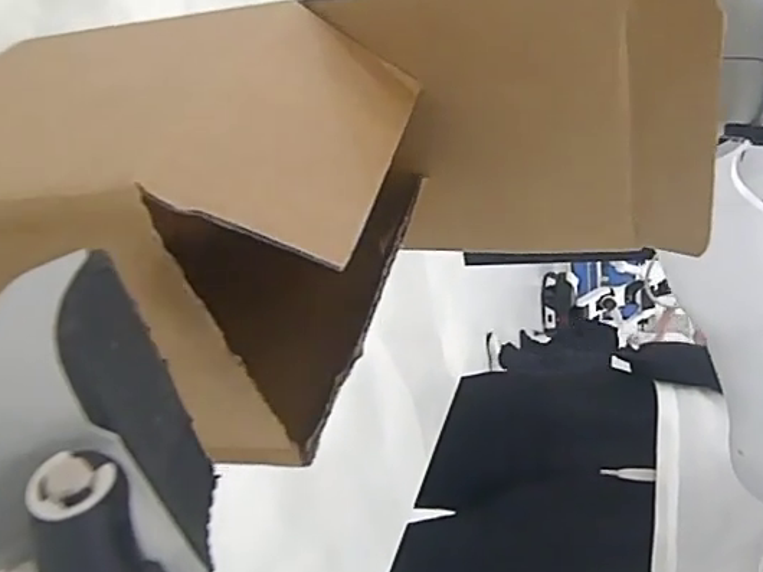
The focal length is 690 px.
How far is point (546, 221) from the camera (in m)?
0.186
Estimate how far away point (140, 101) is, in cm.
13.5
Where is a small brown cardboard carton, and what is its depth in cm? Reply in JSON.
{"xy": [252, 162], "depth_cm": 12.3}
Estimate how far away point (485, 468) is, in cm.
84.8
